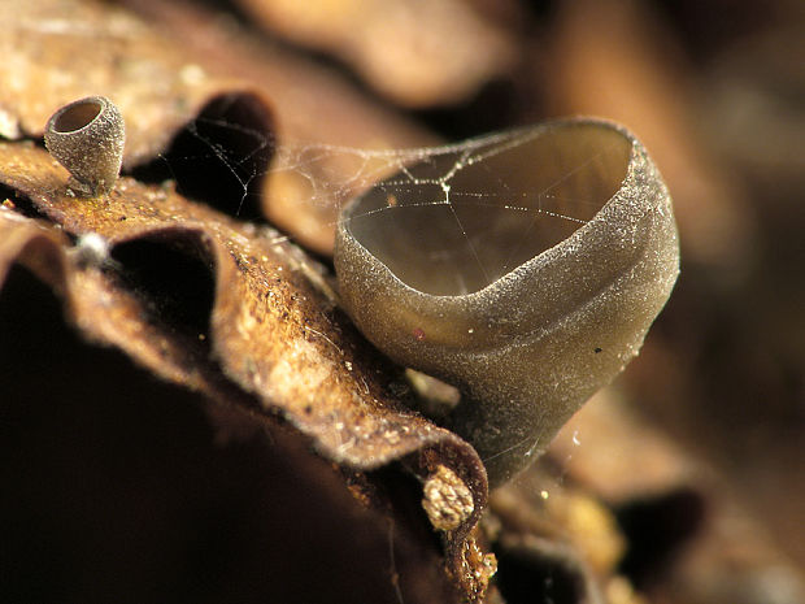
**Question:** how big is the spider web lengthwise
Report lengths in mm. A rough figure will do.
**Answer:** approximately 11 mm

